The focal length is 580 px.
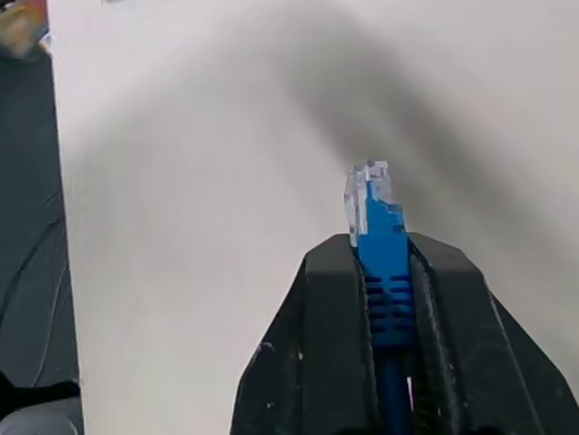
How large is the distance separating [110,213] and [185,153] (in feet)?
0.200

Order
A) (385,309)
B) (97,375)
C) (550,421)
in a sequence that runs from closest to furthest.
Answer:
(550,421) → (385,309) → (97,375)

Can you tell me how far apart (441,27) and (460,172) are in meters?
0.110

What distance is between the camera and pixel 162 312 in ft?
1.018

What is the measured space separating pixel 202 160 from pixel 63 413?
8.86 inches

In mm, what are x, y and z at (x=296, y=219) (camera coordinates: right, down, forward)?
(4, 1, 304)

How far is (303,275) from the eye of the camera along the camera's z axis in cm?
7.9

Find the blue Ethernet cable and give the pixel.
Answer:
(379, 259)

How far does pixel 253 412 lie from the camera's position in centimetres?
6.2

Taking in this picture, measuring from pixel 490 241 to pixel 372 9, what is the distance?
7.63 inches

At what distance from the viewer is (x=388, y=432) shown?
0.072 m

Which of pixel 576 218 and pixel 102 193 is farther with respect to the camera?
pixel 102 193

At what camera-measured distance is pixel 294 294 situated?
7.6 cm

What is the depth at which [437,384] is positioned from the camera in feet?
0.214

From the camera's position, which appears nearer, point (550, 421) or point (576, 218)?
point (550, 421)

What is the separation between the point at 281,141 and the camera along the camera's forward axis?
342mm

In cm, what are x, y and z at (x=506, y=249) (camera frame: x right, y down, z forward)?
(9.3, 1.4, 24.5)

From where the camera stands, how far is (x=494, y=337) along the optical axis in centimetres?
6.6
